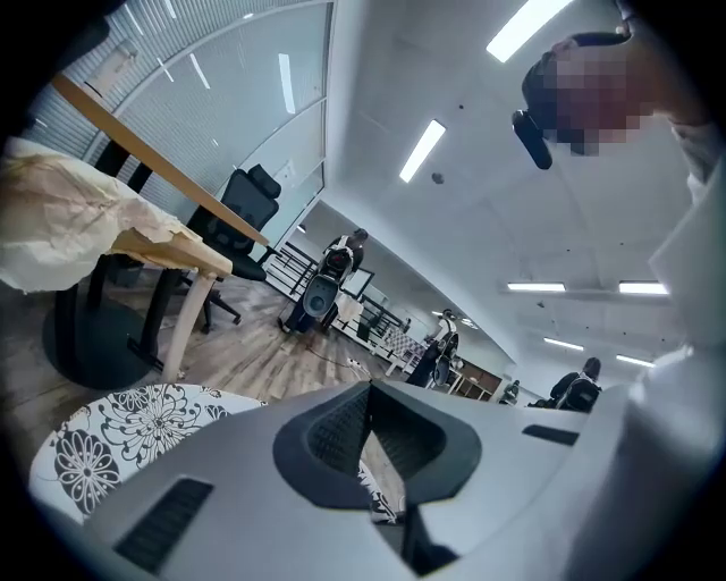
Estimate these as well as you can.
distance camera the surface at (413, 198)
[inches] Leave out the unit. 140.9
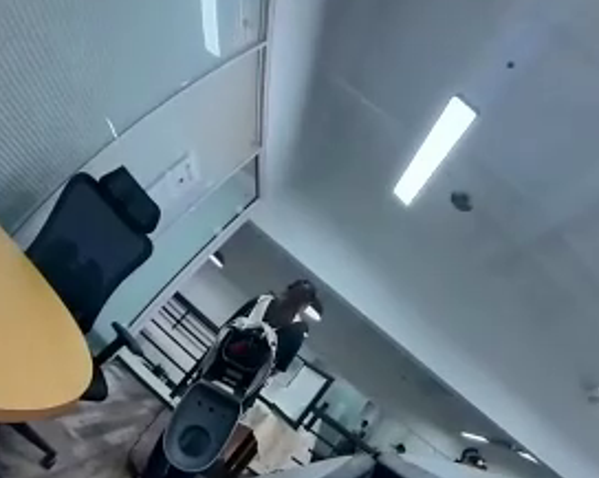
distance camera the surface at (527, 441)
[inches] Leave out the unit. 121.2
